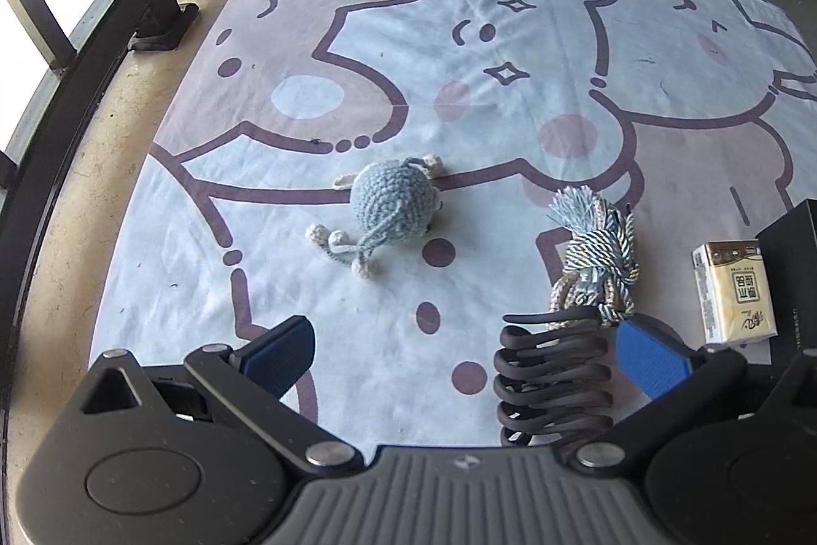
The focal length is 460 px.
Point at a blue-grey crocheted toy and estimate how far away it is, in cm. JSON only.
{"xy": [393, 196], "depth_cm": 26.4}
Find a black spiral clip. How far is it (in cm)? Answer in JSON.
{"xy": [550, 379], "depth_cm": 23.0}
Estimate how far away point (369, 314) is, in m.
0.28
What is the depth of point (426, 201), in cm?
27.9
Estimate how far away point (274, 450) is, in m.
0.06
